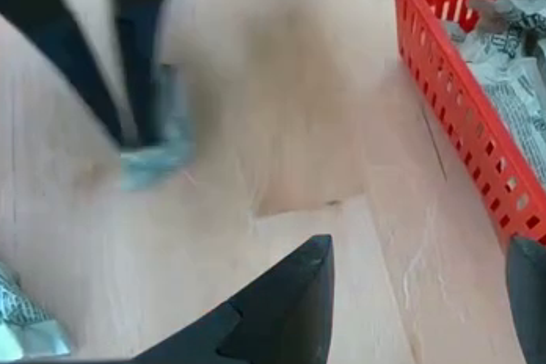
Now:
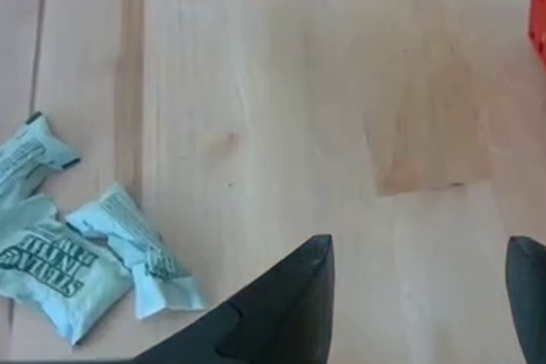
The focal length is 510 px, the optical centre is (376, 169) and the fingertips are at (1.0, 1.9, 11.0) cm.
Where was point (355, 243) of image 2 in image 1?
[232, 267]
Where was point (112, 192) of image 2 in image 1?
out of view
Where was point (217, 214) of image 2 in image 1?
[83, 251]
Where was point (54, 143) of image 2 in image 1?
out of view
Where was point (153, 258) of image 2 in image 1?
[8, 305]
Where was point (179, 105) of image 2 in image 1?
[37, 135]
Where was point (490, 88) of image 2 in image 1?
[364, 106]
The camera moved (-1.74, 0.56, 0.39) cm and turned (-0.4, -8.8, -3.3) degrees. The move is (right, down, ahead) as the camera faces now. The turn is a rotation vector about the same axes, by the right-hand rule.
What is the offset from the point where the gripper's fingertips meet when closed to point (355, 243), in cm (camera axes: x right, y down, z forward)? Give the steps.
In image 1: (232, 267)
Lens distortion: small
Corrected for the turn = (232, 267) rotated by (0.4, 8.8, 3.3) degrees = (309, 254)
Shift in x = 309 - 355 = -46 px
Pixels from centre = 309 - 376 = -67 px
Depth = (focal length × move right - pixels from centre × move ahead) / shift = (510 × (-1.74) - (-67) × 0.39) / (-46) = (-887.4 - (-26.13)) / (-46) = -861.27 / (-46) = 18.7 cm
Right of the camera = (x - centre x) × depth / focal length = (355 - 376) × 18.7 / 510 = -0.8 cm
Down from the camera = (y - centre y) × depth / focal length = (243 - 169) × 18.7 / 510 = 2.7 cm
From the fingertips = (right, down, depth) - fingertips = (-0.8, 2.7, 18.7) - (1.0, 1.9, 11.0) = (-1.8, 0.8, 7.7) cm
Between the fingers? no
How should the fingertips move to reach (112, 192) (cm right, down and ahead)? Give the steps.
In image 1: out of view, so can't triangulate
Depth by eye ≈ 18.1 cm
Right of the camera = (x - centre x) × depth / focal length = (112 - 376) × 18.1 / 510 = -9.4 cm
Down from the camera = (y - centre y) × depth / focal length = (192 - 169) × 18.1 / 510 = 0.8 cm
From the fingertips = (right, down, depth) - fingertips = (-9.4, 0.8, 18.1) - (1.0, 1.9, 11.0) = (-10.4, -1.1, 7.1) cm
Between the fingers? no
